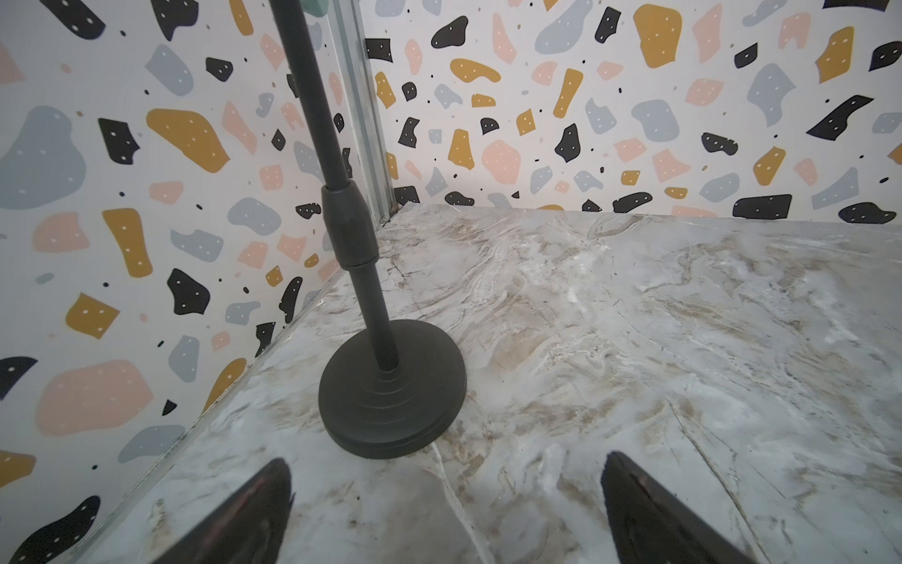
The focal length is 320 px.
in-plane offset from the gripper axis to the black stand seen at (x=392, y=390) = 3.5 centimeters to the left and 7.0 centimeters down
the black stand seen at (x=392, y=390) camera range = 22.7 centimeters
